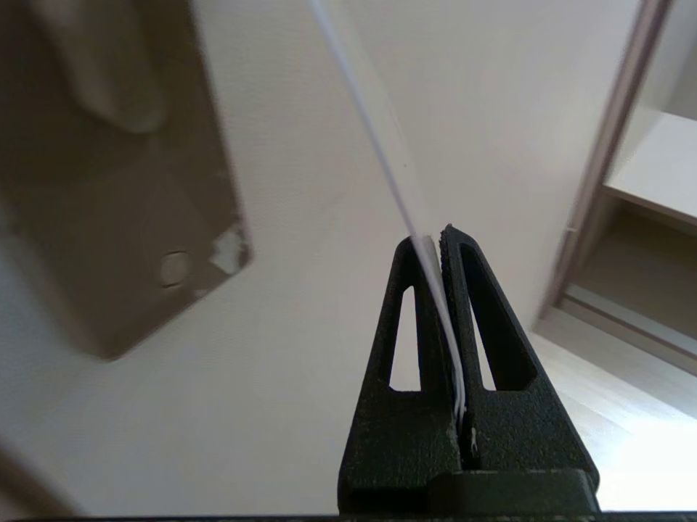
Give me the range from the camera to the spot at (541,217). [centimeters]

76.1

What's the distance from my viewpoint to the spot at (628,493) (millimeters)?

860

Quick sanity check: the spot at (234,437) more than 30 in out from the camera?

no

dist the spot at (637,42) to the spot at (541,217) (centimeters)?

33.3

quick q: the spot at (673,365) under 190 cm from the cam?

yes

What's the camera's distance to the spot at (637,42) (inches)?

29.2

